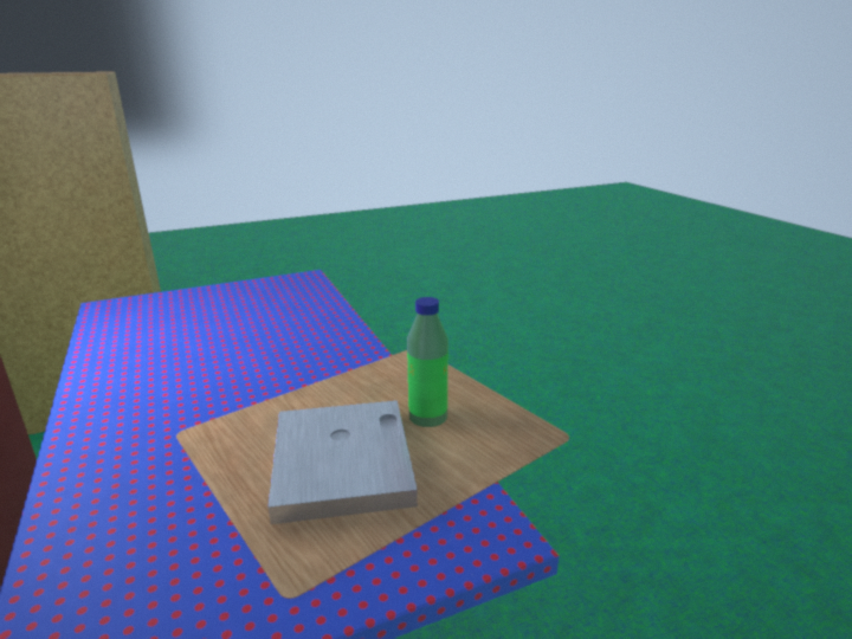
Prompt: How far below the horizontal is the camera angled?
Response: 24 degrees

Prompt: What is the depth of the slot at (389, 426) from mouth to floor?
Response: 0.007 m

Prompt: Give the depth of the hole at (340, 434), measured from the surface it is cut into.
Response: 0.004 m

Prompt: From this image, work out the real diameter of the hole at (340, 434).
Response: 0.025 m

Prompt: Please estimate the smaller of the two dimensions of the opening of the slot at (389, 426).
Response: 0.023 m

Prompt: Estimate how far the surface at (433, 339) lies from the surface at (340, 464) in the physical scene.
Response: 0.189 m

